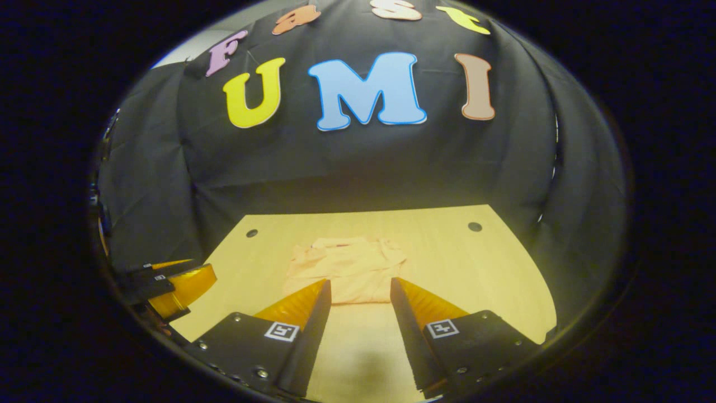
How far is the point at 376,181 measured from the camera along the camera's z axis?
63.0 cm

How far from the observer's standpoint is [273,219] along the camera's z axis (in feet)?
2.326

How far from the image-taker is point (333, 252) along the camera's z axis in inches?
19.88

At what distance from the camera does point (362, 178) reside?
628mm

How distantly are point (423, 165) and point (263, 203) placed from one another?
68.7 centimetres

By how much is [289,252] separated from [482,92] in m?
0.905

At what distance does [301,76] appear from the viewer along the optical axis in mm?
447

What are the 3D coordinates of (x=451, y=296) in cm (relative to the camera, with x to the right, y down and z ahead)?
(21.6, 24.0, 32.8)

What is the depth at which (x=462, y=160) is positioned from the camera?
549mm

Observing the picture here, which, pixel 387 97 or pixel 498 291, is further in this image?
pixel 387 97

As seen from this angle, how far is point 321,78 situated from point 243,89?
313 millimetres

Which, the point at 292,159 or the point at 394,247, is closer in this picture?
the point at 394,247

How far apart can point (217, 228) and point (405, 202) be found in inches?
42.36

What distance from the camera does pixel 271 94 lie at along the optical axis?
465 mm

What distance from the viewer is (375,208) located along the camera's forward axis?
2.297 feet

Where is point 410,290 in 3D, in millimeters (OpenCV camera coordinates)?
(41, 75, 122)

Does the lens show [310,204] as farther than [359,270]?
Yes
